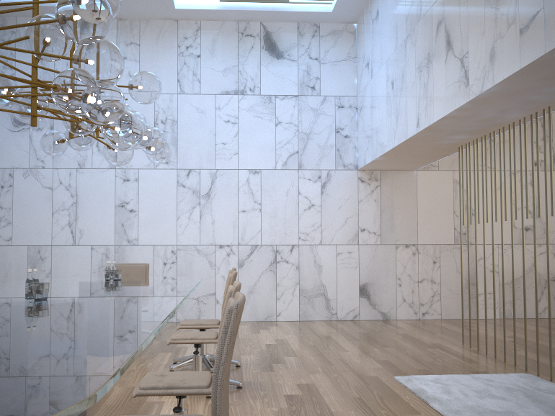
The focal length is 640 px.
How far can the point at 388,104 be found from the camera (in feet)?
28.3

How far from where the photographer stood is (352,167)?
35.1 ft

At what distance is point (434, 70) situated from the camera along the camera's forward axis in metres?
6.72

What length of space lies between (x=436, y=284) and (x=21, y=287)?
695 cm

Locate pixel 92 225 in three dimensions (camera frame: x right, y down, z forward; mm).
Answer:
(-2995, 286, 10329)

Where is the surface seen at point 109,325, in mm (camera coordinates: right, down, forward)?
(-772, 543, 2932)

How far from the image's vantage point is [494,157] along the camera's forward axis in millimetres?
6921

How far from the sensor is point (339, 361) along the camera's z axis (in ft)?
22.0

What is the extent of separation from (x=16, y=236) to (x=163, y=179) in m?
2.50

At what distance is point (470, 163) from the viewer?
7640mm

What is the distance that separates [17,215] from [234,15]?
4.78 m

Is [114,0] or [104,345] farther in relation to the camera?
[114,0]

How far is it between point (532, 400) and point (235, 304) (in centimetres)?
336

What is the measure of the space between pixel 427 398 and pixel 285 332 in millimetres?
4238

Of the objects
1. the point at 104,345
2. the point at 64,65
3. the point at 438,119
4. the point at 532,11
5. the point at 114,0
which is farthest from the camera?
the point at 64,65

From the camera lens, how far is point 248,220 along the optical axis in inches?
414

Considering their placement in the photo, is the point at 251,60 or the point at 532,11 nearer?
the point at 532,11

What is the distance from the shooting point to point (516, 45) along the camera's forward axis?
4803 millimetres

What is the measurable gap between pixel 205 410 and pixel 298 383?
1.19m

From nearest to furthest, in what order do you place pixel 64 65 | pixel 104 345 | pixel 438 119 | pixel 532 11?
pixel 104 345 < pixel 532 11 < pixel 438 119 < pixel 64 65

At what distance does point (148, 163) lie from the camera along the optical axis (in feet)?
34.3

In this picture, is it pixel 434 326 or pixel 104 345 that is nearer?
pixel 104 345

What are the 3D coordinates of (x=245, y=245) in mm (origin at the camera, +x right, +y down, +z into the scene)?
(-528, 611, 10508)
